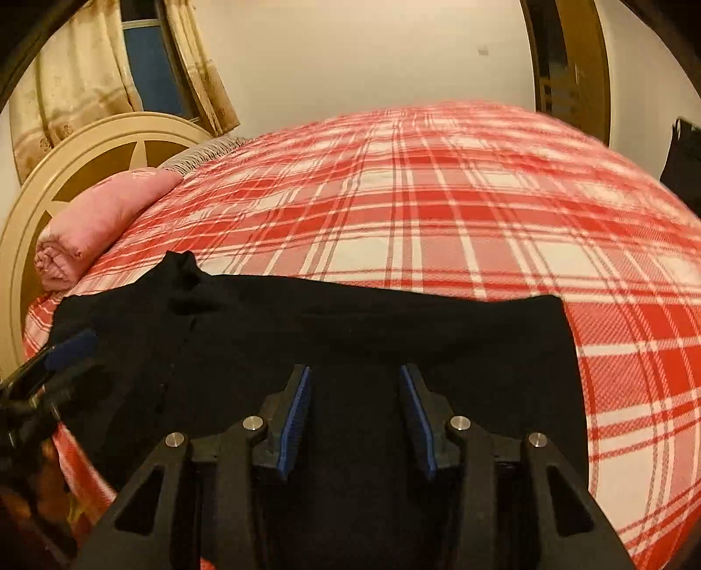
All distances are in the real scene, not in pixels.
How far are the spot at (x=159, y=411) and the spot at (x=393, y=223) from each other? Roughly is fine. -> 0.24 meters
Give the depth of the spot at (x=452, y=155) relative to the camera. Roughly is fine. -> 0.35 meters
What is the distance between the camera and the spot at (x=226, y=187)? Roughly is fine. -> 0.51 meters
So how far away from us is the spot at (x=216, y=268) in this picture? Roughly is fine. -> 0.26 meters
